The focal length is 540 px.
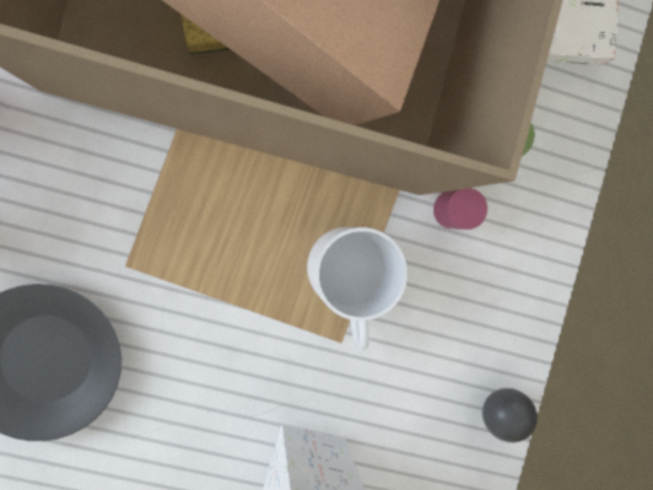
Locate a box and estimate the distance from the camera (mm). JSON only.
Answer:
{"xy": [588, 15], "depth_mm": 578}

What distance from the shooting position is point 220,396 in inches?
22.57

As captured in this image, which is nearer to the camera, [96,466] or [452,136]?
[452,136]

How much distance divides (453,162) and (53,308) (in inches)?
16.37

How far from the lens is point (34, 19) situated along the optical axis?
477mm

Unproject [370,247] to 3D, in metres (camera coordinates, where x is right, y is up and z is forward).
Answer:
(0.047, -0.003, 0.581)

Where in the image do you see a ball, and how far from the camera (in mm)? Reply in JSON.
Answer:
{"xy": [510, 415], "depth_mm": 559}

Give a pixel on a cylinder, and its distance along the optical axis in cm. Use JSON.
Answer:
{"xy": [460, 209], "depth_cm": 55.1}

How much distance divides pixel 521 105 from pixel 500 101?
0.133 feet

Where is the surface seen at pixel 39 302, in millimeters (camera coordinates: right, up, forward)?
(-284, -57, 535)

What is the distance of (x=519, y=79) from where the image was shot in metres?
0.392

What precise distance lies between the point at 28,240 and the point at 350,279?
0.329 metres

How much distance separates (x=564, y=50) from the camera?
577 mm

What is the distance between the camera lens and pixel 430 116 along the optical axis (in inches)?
22.98

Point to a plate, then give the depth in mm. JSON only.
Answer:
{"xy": [37, 362], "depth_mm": 544}

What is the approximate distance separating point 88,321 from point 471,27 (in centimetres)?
47.8

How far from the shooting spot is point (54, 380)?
547 mm

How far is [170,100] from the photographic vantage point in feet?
1.312

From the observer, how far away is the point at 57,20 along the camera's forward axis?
0.520 meters
